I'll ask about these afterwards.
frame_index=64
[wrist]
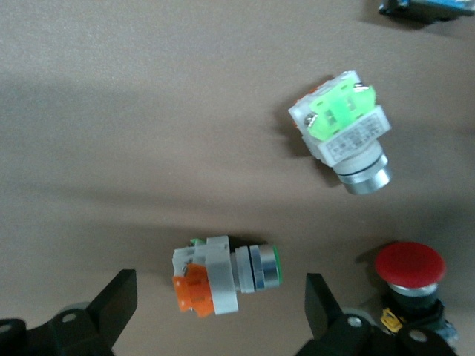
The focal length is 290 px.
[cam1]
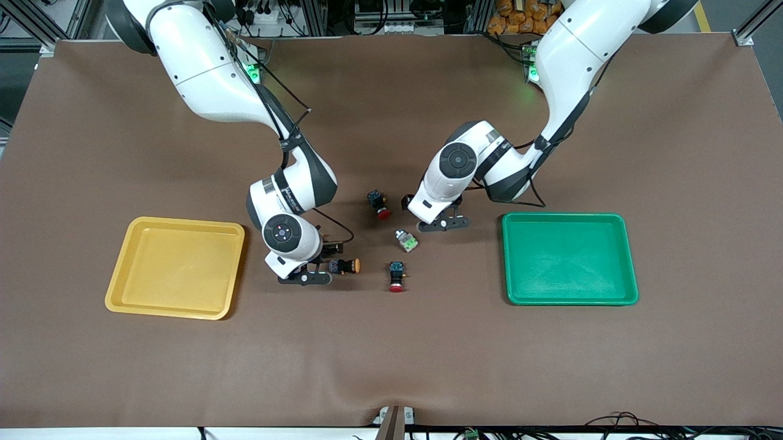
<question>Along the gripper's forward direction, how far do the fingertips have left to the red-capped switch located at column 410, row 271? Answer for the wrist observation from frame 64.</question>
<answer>The red-capped switch located at column 410, row 271: 0.3 in.</answer>
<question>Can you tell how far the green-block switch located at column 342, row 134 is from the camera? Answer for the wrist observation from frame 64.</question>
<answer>5.5 in from the camera.</answer>
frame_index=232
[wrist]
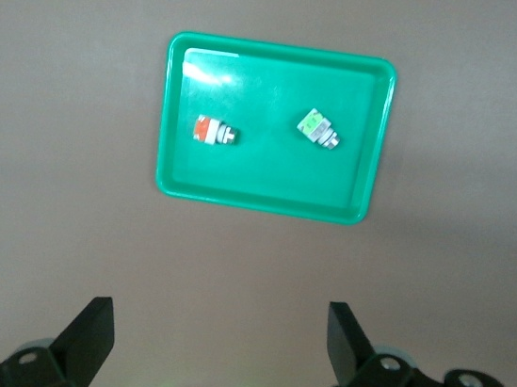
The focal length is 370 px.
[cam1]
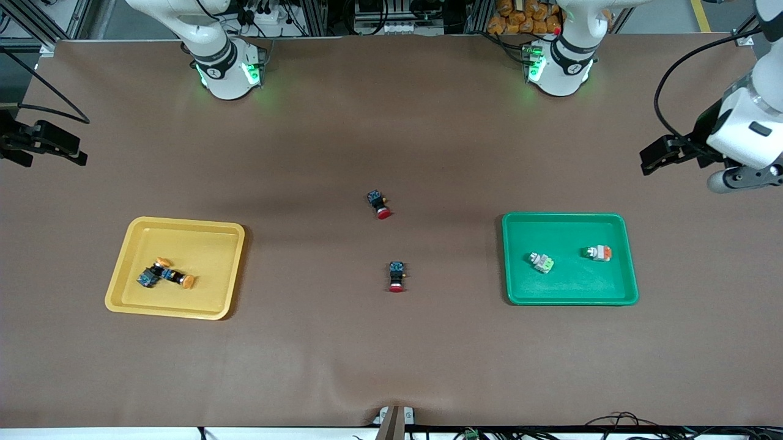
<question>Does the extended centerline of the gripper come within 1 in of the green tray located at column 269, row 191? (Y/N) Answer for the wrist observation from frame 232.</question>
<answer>N</answer>
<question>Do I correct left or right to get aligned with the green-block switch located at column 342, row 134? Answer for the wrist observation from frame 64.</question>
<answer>Right.</answer>
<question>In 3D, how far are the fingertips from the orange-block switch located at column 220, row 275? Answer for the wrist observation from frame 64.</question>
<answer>0.4 in from the fingertips.</answer>
